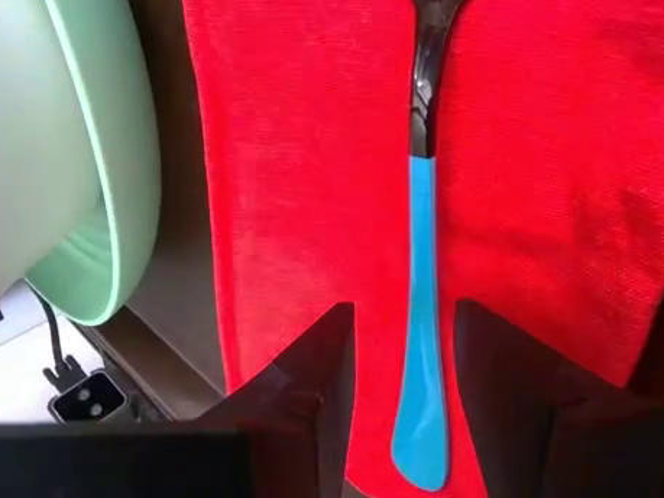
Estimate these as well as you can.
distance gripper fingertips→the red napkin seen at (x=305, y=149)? 4.9cm
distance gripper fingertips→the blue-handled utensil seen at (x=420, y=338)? 1.5cm
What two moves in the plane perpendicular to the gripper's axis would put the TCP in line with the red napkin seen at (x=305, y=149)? 2.4cm left, 3.4cm up
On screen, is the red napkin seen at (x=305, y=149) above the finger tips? yes
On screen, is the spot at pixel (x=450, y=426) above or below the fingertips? below
